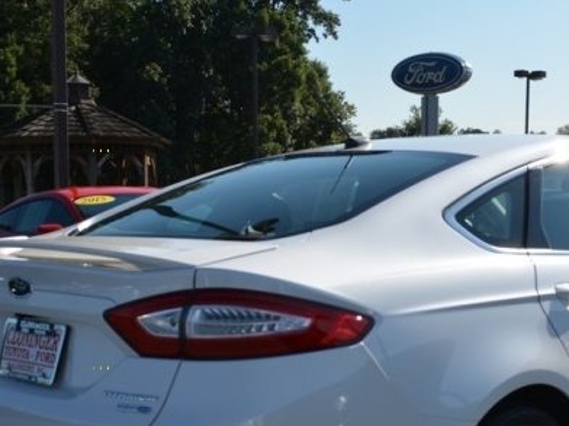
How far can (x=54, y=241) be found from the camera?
336cm

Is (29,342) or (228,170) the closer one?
(29,342)

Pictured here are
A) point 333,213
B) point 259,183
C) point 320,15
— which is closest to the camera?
point 333,213

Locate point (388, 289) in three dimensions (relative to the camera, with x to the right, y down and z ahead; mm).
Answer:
(297, 218, 2842)

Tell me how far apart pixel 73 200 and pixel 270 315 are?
764 cm

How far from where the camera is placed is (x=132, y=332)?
2745 millimetres

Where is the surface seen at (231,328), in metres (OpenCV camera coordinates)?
(-0.14, 0.30, 2.64)

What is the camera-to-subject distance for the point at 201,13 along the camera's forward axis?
48439 mm

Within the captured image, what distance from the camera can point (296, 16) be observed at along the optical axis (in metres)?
53.2

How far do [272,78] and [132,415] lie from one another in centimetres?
4608

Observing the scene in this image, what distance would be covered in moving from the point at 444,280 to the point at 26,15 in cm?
4703

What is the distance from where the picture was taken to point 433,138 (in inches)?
163

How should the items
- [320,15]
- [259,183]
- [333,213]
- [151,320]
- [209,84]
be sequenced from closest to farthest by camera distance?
[151,320]
[333,213]
[259,183]
[209,84]
[320,15]

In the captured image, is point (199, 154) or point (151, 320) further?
point (199, 154)

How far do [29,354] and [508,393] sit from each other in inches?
57.5

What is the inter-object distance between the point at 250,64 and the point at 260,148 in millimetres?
3848

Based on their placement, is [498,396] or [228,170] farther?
[228,170]

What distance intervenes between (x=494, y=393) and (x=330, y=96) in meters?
53.8

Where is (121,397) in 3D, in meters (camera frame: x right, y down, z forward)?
(-0.44, 0.50, 2.72)

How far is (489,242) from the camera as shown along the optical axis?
3.32m

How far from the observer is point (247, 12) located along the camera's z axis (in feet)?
159

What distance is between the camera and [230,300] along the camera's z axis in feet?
8.74

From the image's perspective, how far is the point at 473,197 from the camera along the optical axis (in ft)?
11.2
